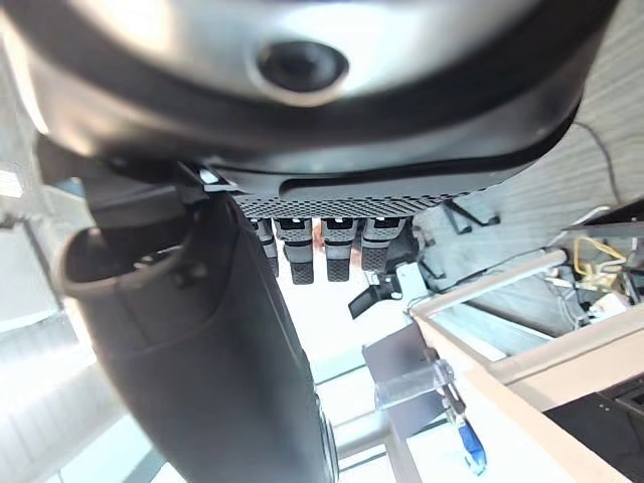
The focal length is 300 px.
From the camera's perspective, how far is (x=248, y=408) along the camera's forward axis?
2.69 inches

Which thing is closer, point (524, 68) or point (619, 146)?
point (524, 68)

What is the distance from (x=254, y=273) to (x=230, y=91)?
0.123 feet

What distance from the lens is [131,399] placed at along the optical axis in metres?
0.061

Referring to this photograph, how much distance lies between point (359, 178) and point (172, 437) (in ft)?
0.222

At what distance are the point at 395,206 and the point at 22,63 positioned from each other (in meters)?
0.080

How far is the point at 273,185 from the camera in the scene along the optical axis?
66mm

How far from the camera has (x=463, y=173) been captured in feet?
0.200

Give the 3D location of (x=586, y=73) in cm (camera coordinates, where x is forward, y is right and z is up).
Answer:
(4.9, 4.3, 2.9)

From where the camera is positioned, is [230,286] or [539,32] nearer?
[539,32]

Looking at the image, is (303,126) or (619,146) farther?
(619,146)

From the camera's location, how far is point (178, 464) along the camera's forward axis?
0.066 m

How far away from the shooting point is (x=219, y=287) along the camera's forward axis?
6.2 cm

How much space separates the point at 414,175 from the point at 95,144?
0.059 metres

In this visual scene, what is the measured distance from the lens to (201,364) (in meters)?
0.061

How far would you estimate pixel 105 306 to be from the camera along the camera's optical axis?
0.054m

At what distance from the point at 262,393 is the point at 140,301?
3.5 cm

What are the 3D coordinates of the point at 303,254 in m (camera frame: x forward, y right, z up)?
(0.167, -0.010, -0.001)

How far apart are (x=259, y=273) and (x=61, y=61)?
4.8 centimetres

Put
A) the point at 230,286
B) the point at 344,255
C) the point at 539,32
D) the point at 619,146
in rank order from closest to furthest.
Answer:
the point at 539,32 → the point at 230,286 → the point at 344,255 → the point at 619,146

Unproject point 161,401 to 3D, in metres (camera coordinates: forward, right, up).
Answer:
(0.060, -0.032, -0.030)

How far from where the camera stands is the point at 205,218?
60 millimetres

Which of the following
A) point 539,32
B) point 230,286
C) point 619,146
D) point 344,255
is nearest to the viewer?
point 539,32
